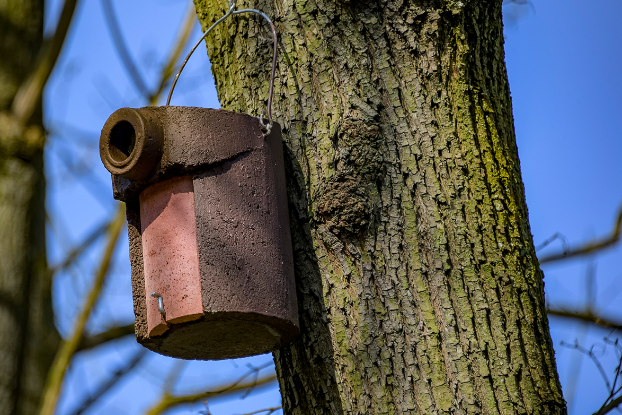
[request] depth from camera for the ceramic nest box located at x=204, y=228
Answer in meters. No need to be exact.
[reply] 1.02 m
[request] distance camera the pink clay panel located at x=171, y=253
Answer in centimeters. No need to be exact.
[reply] 104 cm
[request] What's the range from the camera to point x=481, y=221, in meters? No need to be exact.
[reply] 1.01 m
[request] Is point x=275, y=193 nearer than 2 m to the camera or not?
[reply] Yes
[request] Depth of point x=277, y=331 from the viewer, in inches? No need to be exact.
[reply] 41 in
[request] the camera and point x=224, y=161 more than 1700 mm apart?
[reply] No
